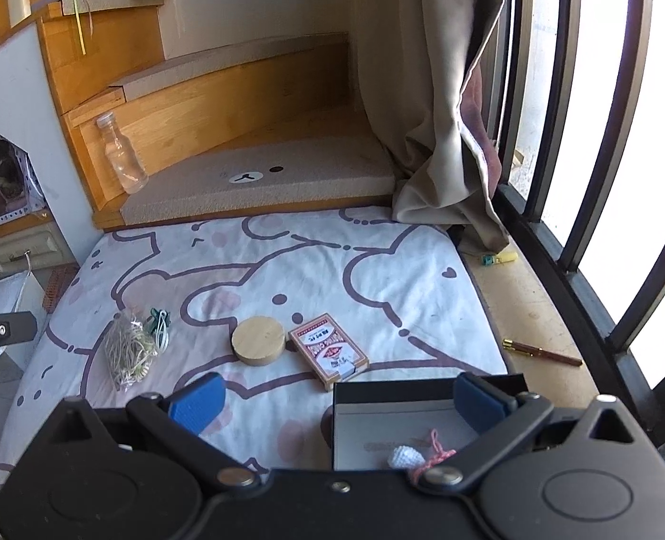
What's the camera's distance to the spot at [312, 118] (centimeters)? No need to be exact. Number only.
89
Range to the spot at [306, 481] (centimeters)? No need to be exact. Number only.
5
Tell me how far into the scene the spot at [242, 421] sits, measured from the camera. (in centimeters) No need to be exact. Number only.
35
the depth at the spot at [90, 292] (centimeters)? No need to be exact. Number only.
52
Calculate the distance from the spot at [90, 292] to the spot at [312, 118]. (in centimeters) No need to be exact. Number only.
69
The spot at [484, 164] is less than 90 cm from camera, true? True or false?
True
